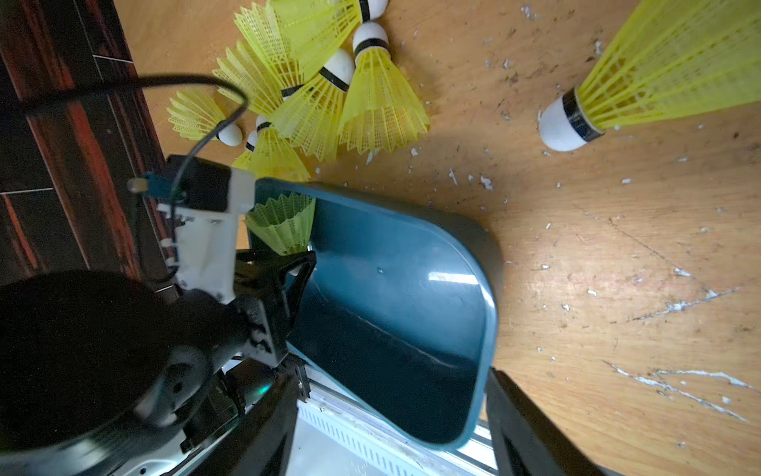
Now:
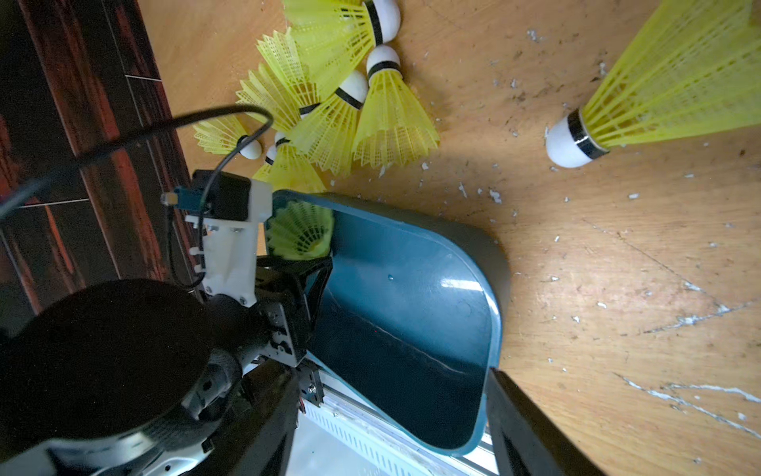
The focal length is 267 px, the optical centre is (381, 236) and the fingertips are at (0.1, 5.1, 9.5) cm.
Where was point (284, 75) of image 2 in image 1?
[265, 53]
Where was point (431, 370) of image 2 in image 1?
[422, 364]
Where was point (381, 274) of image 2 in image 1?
[370, 267]
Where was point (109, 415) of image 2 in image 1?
[45, 423]
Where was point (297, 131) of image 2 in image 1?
[279, 114]
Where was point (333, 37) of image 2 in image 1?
[317, 9]
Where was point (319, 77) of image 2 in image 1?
[302, 54]
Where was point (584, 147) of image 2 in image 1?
[579, 128]
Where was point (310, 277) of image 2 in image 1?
[291, 273]
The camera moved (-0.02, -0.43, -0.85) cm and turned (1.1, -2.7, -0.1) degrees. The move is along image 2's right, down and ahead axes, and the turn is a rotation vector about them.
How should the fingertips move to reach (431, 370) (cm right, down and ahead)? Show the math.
In image 1: (422, 364)
Lens distortion: small
With the camera's turn undone = (422, 364) rotated by (-1.1, 2.7, 0.1) degrees = (435, 372)
Parallax in x = 435 - 431 = 4 px, too small to triangulate
Depth ≈ 25.4 cm
Right of the camera ≈ 4.8 cm
Down from the camera ≈ 11.9 cm
Offset = (right, down, depth) - fingertips = (4.8, 11.9, 25.4) - (0.1, 5.1, 9.5) = (4.7, 6.8, 15.9) cm
Is that point where the fingertips would close? no
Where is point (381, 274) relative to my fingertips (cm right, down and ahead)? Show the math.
In image 1: (370, 267)
Lens distortion: small
With the camera's turn undone = (370, 267) rotated by (-1.1, 2.7, 0.1) degrees = (383, 272)
Parallax in x = 383 - 381 = 2 px, too small to triangulate
Depth ≈ 27.2 cm
Right of the camera ≈ 0.0 cm
Down from the camera ≈ 3.6 cm
Offset = (right, down, depth) - fingertips = (0.0, 3.6, 27.2) - (0.1, 5.1, 9.5) = (-0.1, -1.5, 17.7) cm
Is that point where the fingertips would close? no
